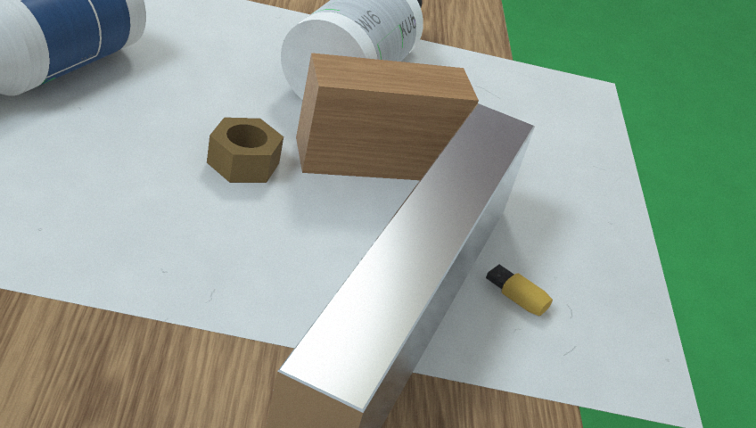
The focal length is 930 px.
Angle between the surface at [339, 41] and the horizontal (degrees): 90
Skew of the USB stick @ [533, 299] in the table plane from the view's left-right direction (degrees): 41
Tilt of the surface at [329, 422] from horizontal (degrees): 90
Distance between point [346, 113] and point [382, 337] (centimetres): 20
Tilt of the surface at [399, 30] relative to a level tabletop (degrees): 60
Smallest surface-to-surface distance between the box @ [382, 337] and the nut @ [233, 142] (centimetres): 9
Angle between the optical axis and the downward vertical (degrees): 53
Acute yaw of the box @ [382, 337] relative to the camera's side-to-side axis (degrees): 67
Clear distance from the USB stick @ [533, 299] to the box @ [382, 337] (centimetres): 1
